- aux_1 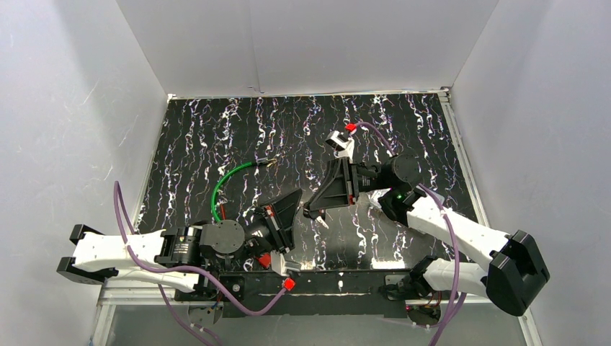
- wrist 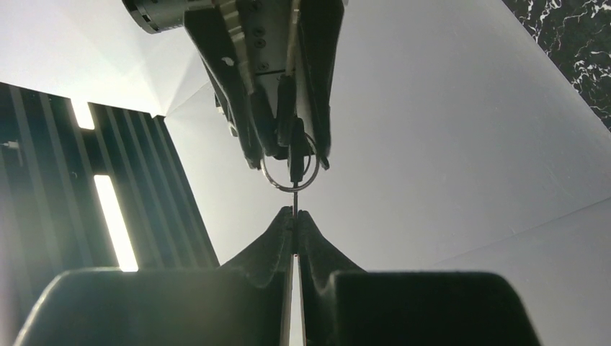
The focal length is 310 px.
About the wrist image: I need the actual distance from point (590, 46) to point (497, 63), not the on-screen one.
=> Roughly 19.1 cm
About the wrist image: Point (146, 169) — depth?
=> Roughly 214.8 cm
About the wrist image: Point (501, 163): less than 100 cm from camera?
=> Yes
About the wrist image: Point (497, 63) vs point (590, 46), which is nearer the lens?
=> Point (590, 46)
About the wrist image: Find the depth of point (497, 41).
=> Roughly 68.3 cm
